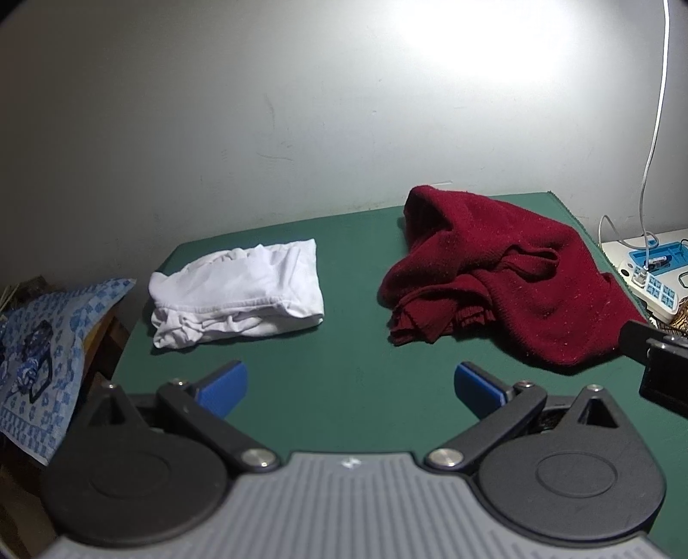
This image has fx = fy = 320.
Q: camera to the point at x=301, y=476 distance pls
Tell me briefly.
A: Somewhere near 5.4 cm.
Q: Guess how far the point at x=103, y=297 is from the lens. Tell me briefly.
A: Its depth is about 49.9 cm.
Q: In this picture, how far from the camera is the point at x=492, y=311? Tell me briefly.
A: Roughly 32.4 cm.
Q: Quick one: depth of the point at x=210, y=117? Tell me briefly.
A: The point at x=210, y=117 sits about 43.0 cm away.
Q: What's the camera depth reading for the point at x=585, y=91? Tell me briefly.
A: Estimated at 39.5 cm.
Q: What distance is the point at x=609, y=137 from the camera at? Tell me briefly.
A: I'd estimate 45.0 cm.
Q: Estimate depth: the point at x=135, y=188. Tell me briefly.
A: 49.4 cm from the camera.
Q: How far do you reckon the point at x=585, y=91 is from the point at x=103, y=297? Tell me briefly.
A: About 101.5 cm.
